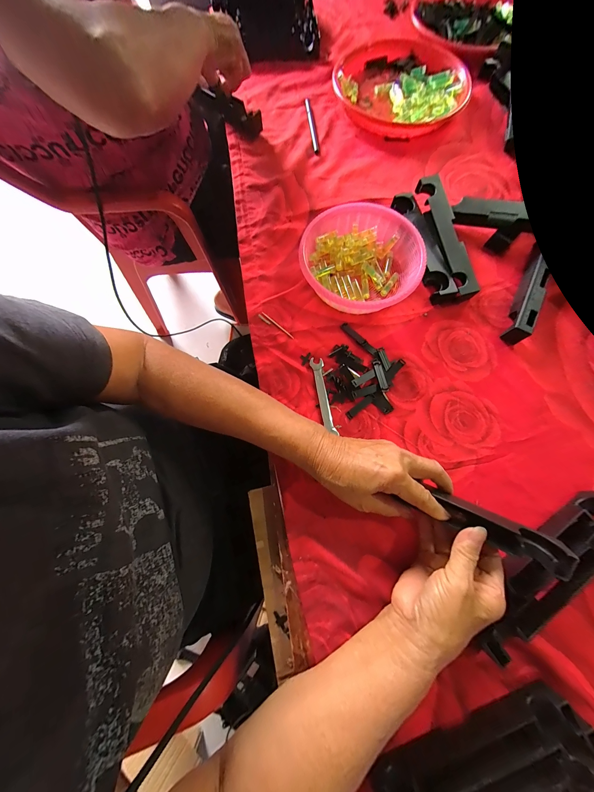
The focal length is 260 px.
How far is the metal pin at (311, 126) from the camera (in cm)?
48.9
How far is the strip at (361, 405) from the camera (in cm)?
34.3
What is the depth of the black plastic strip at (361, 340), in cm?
37.0
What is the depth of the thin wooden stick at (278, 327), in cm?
37.3
